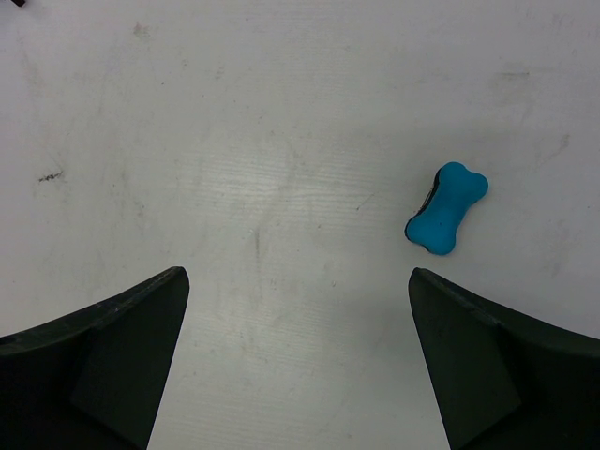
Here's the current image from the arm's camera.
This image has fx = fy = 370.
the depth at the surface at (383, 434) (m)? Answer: The distance between the lens and the surface at (383, 434) is 0.309 meters.
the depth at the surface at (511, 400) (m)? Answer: The distance between the lens and the surface at (511, 400) is 0.077 meters.
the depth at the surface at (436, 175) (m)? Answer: The distance between the lens and the surface at (436, 175) is 0.300 meters.
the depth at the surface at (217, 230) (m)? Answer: The distance between the lens and the surface at (217, 230) is 0.336 meters.
